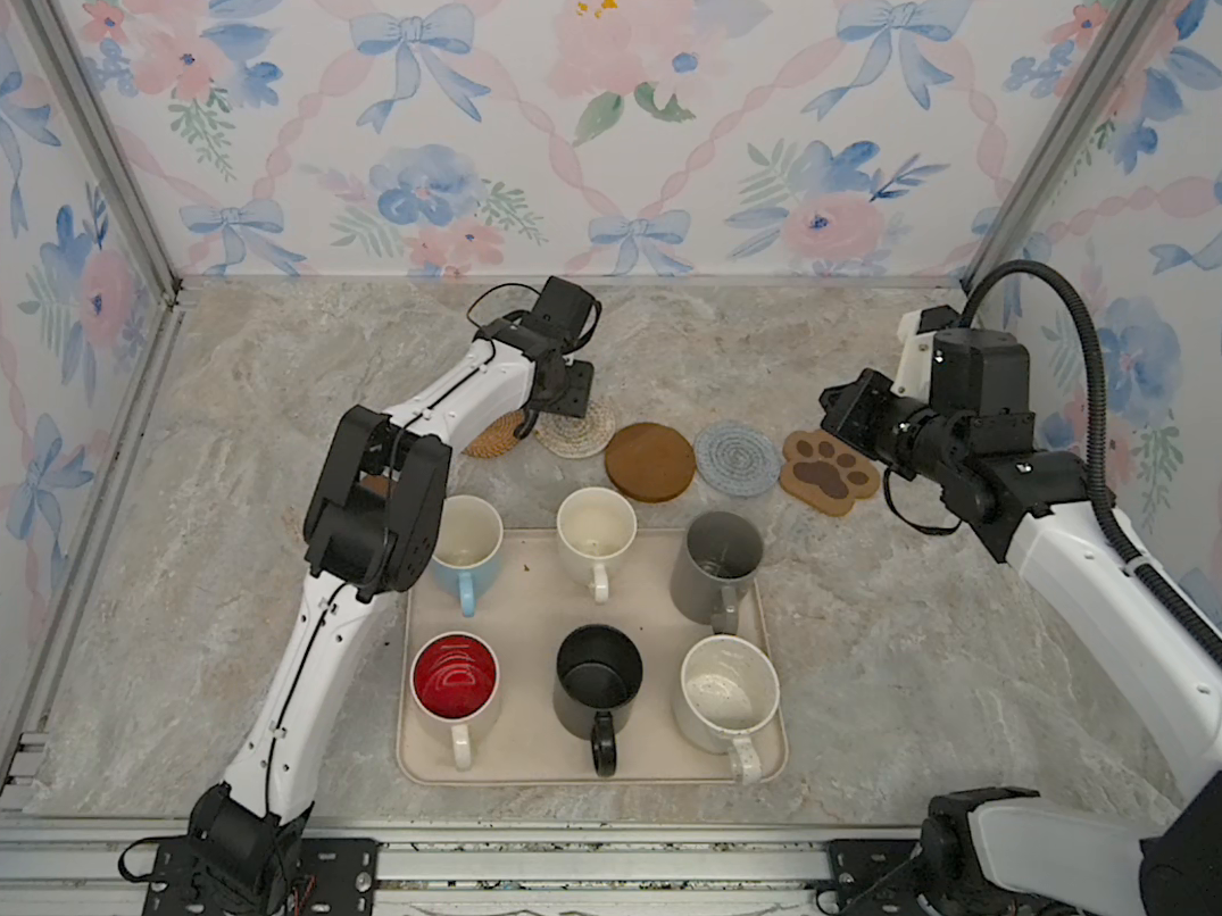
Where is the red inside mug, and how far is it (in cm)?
(455, 674), 84.9 cm
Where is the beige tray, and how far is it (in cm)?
(523, 746), 83.3 cm
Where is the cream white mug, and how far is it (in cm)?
(595, 524), 92.8 cm
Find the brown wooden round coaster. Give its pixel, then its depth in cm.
(649, 461), 104.2 cm
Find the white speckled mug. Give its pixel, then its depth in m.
(728, 689), 0.852 m
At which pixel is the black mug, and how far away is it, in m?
(596, 681), 0.860 m
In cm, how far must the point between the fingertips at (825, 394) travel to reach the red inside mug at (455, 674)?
46.2
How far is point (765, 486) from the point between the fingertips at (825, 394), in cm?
21.1
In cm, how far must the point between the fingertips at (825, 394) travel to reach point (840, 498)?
22.0
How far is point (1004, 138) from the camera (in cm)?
108.1
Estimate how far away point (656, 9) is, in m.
0.952
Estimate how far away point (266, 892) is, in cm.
66.2
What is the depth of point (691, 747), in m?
0.814
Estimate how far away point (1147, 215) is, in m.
0.938
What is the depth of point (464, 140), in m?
1.083
